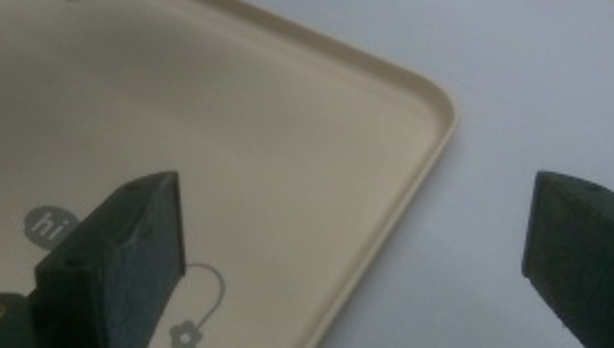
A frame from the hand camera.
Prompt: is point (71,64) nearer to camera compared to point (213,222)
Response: No.

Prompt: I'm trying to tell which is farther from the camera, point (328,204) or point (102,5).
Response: That would be point (102,5).

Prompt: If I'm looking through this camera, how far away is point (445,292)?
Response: 19.6 centimeters from the camera.

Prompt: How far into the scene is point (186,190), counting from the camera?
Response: The depth is 21.6 centimeters.

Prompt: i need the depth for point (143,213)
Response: The depth is 8.0 centimeters.

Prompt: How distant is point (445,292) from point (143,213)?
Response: 14.8 centimeters

